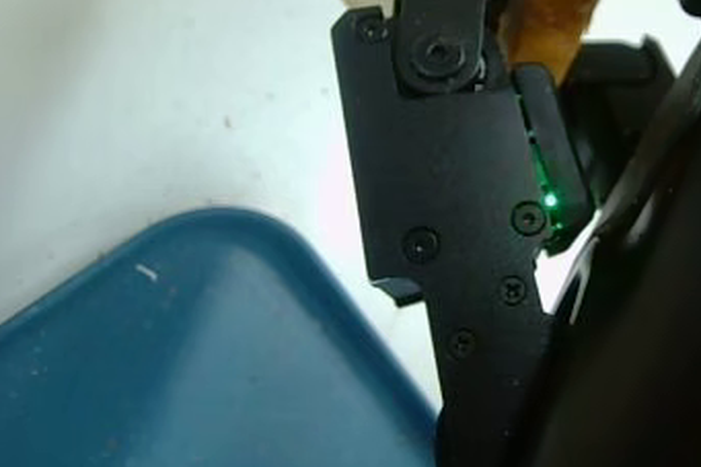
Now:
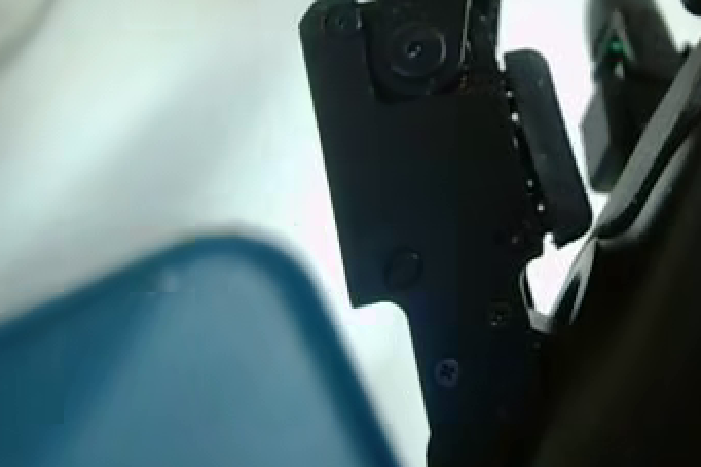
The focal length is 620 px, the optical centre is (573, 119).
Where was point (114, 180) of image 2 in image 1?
[69, 167]
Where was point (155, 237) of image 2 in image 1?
[127, 220]
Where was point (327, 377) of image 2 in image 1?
[334, 328]
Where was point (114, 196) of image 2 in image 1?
[73, 184]
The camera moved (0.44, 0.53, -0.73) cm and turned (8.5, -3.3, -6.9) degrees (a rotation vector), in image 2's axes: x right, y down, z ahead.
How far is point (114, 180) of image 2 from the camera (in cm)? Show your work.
Same point in image 1: (69, 167)
Lens distortion: small
With the camera's turn undone = (69, 167) rotated by (-8.5, 3.3, 6.9) degrees = (111, 199)
Shift in y = 199 - 180 = 19 px
Pixels from centre = 199 - 119 = 80 px
Depth = (focal length · move down - pixels from centre · move ahead) / shift = (620 · 0.53 - 80 · (-0.73)) / 19 = (328.6 - (-58.4)) / 19 = 387 / 19 = 20.4 cm
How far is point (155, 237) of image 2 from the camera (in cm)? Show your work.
Same point in image 1: (127, 220)
Lens distortion: small
With the camera's turn undone = (127, 220) rotated by (-8.5, 3.3, 6.9) degrees = (153, 259)
Shift in y = 259 - 237 = 22 px
Pixels from centre = 259 - 119 = 140 px
Depth = (focal length · move down - pixels from centre · move ahead) / shift = (620 · 0.53 - 140 · (-0.73)) / 22 = (328.6 - (-102.2)) / 22 = 430.8 / 22 = 19.6 cm
